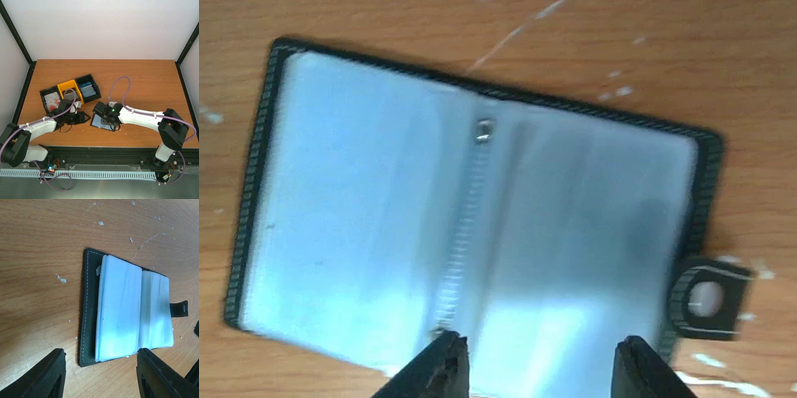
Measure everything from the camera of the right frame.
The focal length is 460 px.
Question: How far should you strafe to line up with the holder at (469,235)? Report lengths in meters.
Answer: 0.025 m to the left.

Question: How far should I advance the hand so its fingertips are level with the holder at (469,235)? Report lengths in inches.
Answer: Looks like 2.2 in.

